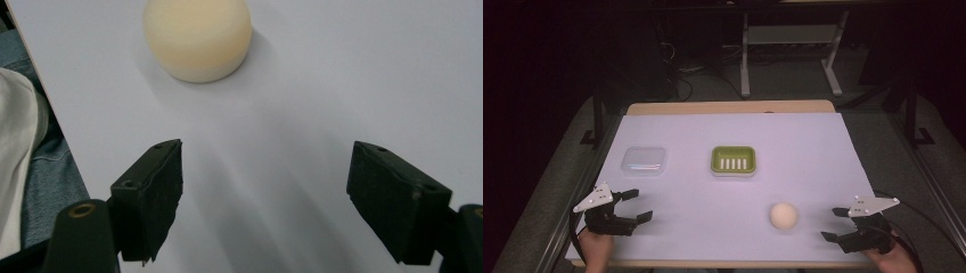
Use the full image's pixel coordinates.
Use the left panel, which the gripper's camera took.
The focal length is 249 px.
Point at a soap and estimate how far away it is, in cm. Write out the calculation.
Position in the image: (196, 35)
Endpoints: (147, 41), (250, 41)
Size in the image = 250 − 147 = 103 px
Real size ≈ 6.1 cm
Distance = focal length × real size ÷ size in the image = 249 × 6.1 ÷ 103 = 14.7 cm
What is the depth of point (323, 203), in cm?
12.4
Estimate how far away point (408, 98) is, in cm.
14.8
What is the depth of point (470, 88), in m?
0.148
